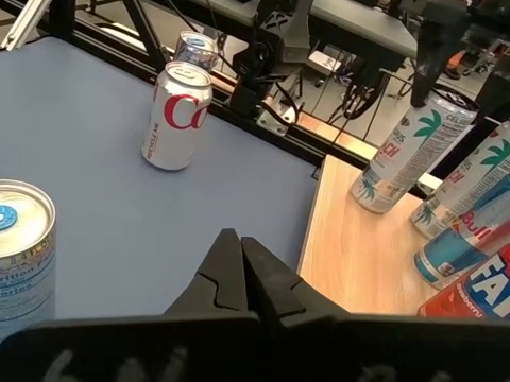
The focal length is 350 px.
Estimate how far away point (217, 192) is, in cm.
44.4
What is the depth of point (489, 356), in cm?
3.7
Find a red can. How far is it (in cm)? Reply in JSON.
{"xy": [499, 291], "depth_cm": 25.4}
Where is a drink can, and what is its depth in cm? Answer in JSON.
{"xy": [183, 80], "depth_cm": 37.1}
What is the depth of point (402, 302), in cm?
34.1
